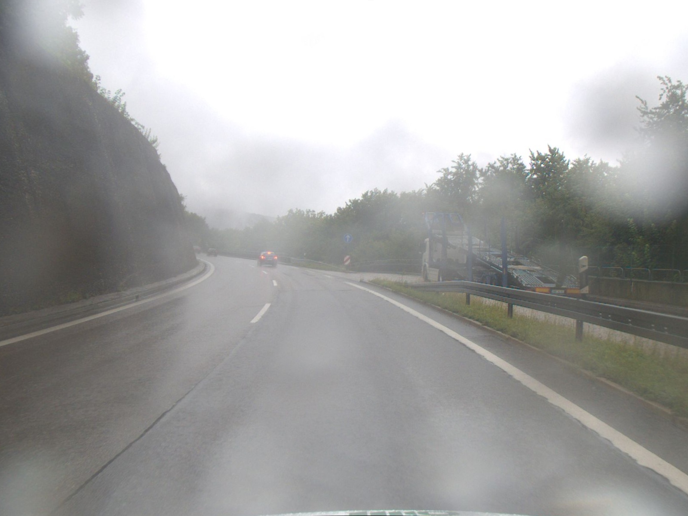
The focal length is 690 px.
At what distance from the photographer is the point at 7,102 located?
18972mm

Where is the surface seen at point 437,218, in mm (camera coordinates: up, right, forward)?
(2395, 5975, 43915)

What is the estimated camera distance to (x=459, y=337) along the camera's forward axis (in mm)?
12685

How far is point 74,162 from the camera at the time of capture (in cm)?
2365

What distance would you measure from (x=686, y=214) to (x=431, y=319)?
18.3 m

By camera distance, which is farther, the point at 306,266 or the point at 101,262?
the point at 306,266

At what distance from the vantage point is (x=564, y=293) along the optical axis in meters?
26.2

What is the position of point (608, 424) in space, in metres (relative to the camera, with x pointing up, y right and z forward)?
(-1.42, 2.37, 6.15)

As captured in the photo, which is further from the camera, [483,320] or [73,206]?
[73,206]

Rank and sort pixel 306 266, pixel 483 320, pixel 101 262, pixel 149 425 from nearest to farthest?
pixel 149 425, pixel 483 320, pixel 101 262, pixel 306 266

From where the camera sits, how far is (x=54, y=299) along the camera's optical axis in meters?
18.4

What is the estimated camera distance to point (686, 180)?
2908 centimetres

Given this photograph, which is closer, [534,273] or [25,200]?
[25,200]

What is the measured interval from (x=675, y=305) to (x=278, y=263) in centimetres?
5233

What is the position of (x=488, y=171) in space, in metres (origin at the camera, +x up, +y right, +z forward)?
(8.87, 15.63, 74.55)

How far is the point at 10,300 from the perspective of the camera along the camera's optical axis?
1589 cm

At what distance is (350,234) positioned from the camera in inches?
2336

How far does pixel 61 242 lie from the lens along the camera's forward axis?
2018 centimetres

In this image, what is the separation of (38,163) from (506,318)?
13691mm

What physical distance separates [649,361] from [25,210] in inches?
609

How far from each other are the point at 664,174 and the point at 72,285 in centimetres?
2454

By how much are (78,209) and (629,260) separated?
2374cm

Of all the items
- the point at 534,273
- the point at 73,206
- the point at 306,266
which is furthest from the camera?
the point at 306,266
